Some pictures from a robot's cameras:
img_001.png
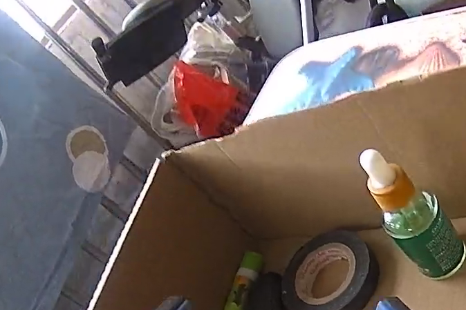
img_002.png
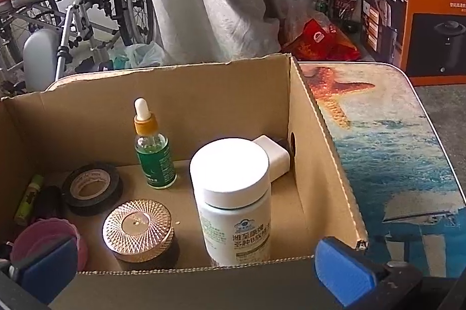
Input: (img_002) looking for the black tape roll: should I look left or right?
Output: left
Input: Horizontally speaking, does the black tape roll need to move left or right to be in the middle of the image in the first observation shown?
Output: left
